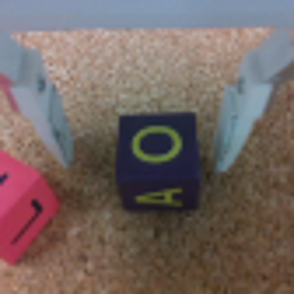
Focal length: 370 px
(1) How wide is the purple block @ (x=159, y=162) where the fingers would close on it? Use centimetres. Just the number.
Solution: 3.4
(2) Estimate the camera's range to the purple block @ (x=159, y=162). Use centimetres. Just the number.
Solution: 15.3
